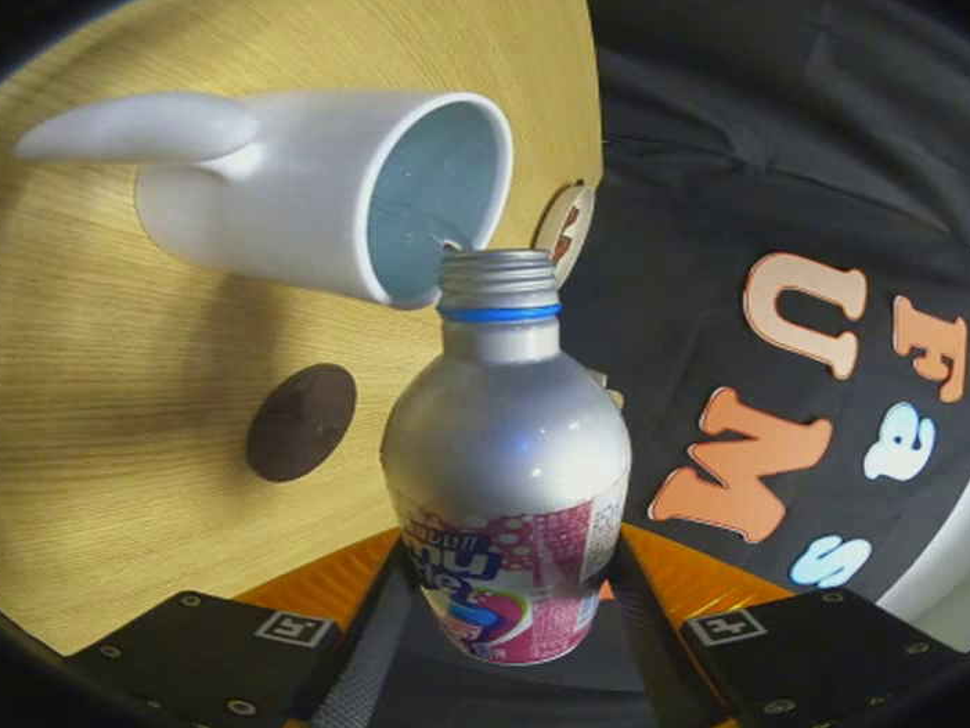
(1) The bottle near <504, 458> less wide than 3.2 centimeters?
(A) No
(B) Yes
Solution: (A)
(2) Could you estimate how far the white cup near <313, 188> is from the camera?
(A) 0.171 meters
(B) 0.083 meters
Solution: (B)
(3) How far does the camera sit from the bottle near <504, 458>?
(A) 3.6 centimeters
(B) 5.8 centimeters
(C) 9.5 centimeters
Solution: (C)
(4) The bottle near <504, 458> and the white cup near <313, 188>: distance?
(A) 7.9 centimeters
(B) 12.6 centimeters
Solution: (A)
